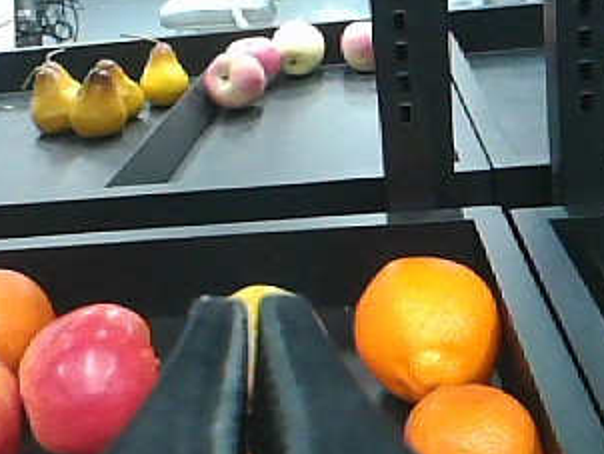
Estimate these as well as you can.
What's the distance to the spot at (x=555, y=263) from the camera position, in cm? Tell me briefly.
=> About 68.3 centimeters.
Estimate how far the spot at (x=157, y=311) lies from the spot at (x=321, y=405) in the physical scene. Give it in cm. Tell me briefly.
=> Somewhere around 72.7 centimeters.
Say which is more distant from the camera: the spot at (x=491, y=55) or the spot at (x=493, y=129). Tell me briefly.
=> I think the spot at (x=491, y=55).
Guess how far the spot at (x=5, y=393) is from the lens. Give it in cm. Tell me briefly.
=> I'd estimate 59.5 centimeters.
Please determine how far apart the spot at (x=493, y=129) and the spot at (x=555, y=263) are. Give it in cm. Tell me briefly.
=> Approximately 28.0 centimeters.
